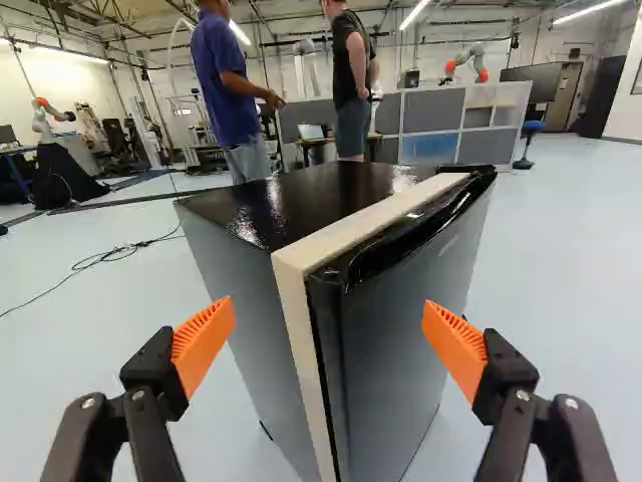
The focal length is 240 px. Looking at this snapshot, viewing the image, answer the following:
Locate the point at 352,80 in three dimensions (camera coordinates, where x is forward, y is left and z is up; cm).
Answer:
(169.8, -16.1, 120.2)

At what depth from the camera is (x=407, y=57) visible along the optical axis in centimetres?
677.2

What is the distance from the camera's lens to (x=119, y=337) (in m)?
1.20

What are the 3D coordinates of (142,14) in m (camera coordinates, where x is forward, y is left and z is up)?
(4.986, 4.058, 5.113)

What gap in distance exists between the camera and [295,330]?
263 mm

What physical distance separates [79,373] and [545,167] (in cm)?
557.3

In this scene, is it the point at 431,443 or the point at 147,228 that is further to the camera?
the point at 147,228

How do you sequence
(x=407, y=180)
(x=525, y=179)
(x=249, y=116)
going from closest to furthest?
1. (x=407, y=180)
2. (x=249, y=116)
3. (x=525, y=179)

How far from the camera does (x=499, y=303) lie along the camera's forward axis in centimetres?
126.5

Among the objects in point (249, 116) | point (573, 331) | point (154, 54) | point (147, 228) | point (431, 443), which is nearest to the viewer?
point (431, 443)

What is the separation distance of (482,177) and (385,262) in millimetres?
345

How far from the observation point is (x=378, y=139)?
3.12 m

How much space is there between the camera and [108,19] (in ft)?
15.56

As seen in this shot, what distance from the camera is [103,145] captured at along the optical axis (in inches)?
225.18

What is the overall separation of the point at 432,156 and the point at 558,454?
3992mm

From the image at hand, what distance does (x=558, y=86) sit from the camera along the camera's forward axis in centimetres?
570.0

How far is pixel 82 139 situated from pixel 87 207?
287.5cm

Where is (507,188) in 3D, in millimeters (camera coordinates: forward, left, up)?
(2975, -2212, 771)

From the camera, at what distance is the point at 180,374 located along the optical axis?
11.5cm

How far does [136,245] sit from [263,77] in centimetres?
639.1

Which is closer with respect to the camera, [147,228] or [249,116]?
[249,116]

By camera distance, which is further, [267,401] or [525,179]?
[525,179]

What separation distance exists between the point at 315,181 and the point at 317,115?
117.65 inches
